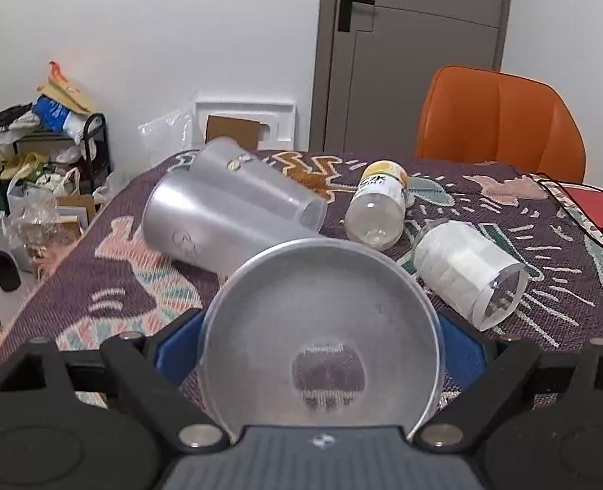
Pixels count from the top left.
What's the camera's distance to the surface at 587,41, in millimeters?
I'd estimate 1008 mm.
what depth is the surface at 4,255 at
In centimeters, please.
Maybe 139.0 cm.
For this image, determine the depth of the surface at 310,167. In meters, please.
Roughly 0.617 m.
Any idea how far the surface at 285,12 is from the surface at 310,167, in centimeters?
Roughly 125.5 cm.
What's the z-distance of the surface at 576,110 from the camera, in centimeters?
Maybe 113.4 cm.
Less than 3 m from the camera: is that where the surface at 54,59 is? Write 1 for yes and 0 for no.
1
